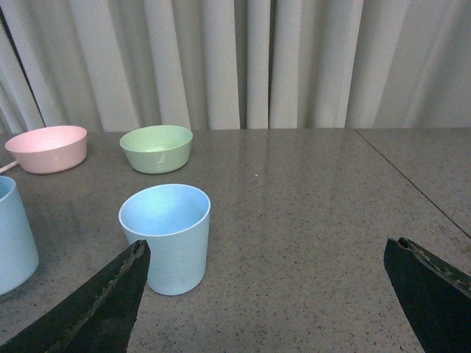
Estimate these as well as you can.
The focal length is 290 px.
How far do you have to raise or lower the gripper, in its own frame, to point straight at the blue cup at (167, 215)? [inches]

4.2 down

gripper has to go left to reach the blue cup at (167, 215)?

Yep.

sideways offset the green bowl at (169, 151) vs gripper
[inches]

4.3 left

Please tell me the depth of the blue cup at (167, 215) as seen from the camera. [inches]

11.4

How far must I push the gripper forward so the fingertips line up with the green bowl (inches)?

13.1

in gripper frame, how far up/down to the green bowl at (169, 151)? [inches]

4.6 down

